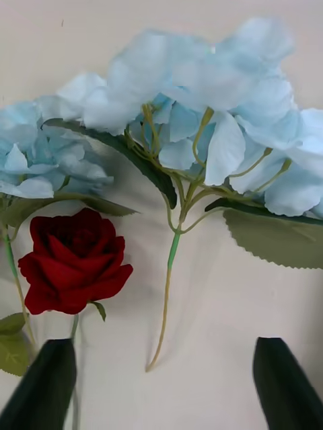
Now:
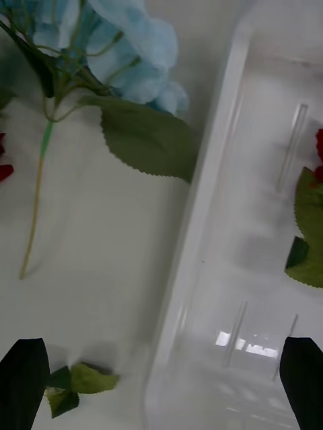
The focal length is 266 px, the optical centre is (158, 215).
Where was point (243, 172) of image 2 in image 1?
out of view
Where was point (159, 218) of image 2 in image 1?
[304, 315]
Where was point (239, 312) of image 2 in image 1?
out of view
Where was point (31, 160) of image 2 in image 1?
[147, 256]
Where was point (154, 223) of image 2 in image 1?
[298, 320]
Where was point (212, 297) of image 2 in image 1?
out of view
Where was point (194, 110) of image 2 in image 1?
out of view
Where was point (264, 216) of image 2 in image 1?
out of view
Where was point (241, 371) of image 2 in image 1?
out of view
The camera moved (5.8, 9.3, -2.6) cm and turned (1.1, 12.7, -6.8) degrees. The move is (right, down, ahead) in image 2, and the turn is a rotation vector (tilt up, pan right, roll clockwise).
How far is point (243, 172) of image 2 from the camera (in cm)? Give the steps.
In image 1: out of view, so can't triangulate
Estimated depth ~ 23.0 cm
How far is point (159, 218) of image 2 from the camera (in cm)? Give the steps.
In image 1: (304, 315)
Lens distortion: small
With the camera's turn undone = (304, 315) rotated by (-1.1, -12.7, 6.8) degrees = (224, 324)
Shift in y = 324 - 218 = 106 px
Pixels from centre = 324 - 215 = 109 px
Depth = (focal length * move down - pixels from centre * move ahead) / shift = (266 * 9.3 - 109 * (-2.6)) / 106 = (2473.8 - (-283.4)) / 106 = 2757.2 / 106 = 26.0 cm
